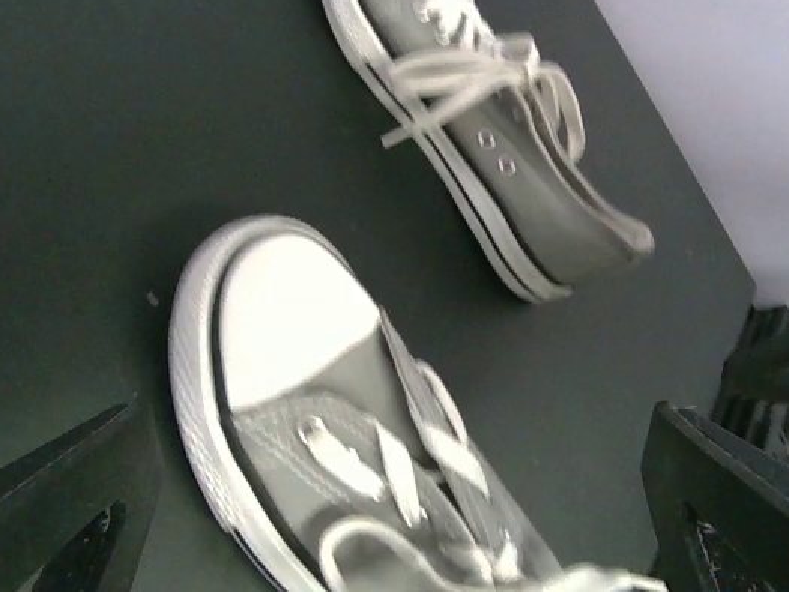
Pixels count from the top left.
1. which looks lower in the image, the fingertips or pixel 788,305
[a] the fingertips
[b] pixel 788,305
[a] the fingertips
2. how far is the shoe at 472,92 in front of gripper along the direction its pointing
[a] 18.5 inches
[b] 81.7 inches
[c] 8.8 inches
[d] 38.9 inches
[c] 8.8 inches
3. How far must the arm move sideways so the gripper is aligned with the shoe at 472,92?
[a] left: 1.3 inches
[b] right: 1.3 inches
[b] right: 1.3 inches
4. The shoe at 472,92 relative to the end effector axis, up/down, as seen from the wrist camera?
Up: 0.3 inches.
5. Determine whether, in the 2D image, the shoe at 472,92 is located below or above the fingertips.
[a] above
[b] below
[a] above
